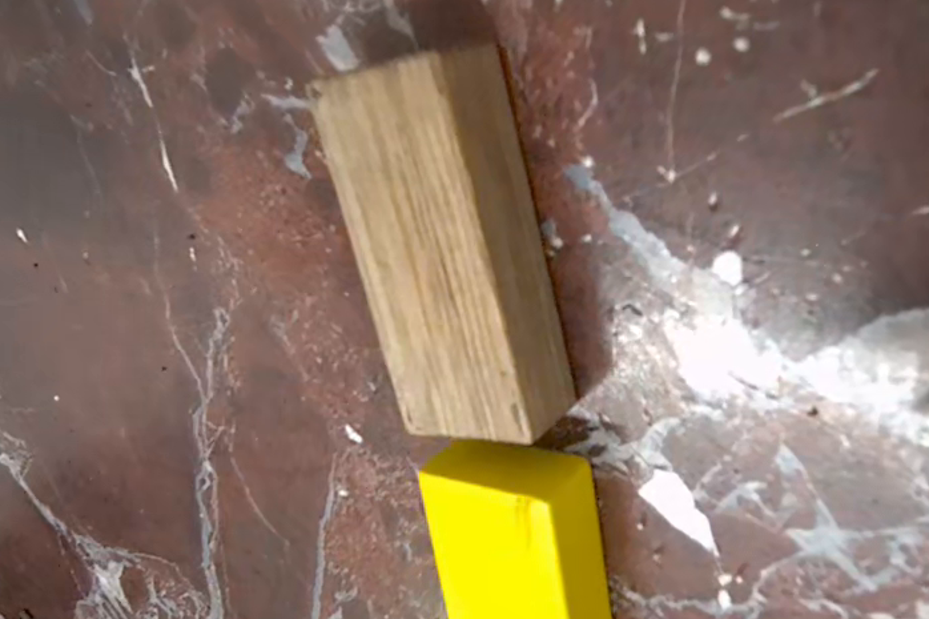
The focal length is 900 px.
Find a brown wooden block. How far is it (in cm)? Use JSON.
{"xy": [419, 133], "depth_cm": 13.7}
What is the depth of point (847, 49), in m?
0.114
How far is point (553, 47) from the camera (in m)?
0.137
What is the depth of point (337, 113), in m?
0.144
